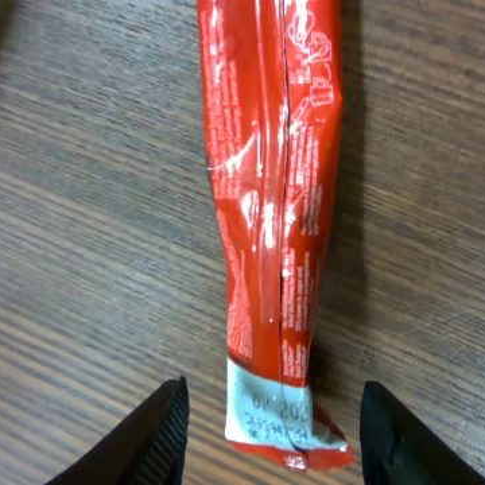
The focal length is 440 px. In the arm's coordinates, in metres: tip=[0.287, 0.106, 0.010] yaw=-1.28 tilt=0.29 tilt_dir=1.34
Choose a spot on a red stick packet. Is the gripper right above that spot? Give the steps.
Red stick packet: pixel (270, 41)
Spot straight below the gripper: (277, 389)
Gap right in the image: about -0.004 m
Gap up in the image: about 0.074 m
Image right, in the arm's axes = (cos(yaw), sin(yaw)) = (cos(-1.28), sin(-1.28)) = (0.287, -0.958)
Image up, in the arm's axes = (-sin(yaw), cos(yaw)) = (0.958, 0.287)
Move = gap right * image right + gap up * image up = -0.004 * (0.287, -0.958) + 0.074 * (0.958, 0.287) = (0.070, 0.025) m
Target = tip + move = (0.287, 0.106) + (0.070, 0.025) = (0.357, 0.131) m
Length of the move = sqrt(0.070^2 + 0.025^2) = 0.074 m
Lined up (within 0.02 m)? 0.074 >= 0.02, so no
